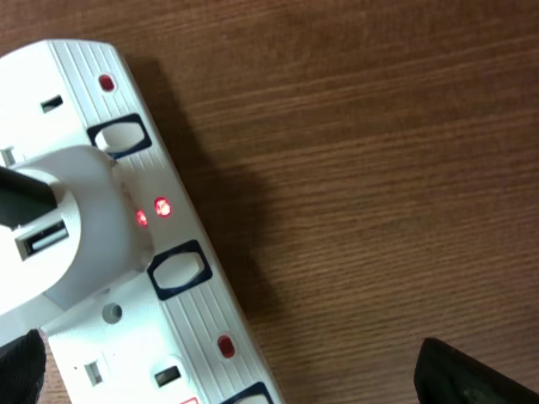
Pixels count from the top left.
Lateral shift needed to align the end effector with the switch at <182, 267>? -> Left: 1.7 cm.
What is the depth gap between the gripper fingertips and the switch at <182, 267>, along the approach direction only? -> Approx. 4.5 cm.
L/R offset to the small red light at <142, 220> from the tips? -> Left: 2.7 cm.
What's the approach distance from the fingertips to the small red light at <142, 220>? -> Approx. 3.5 cm.
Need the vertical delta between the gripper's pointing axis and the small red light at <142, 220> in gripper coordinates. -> Up: 2.0 cm.
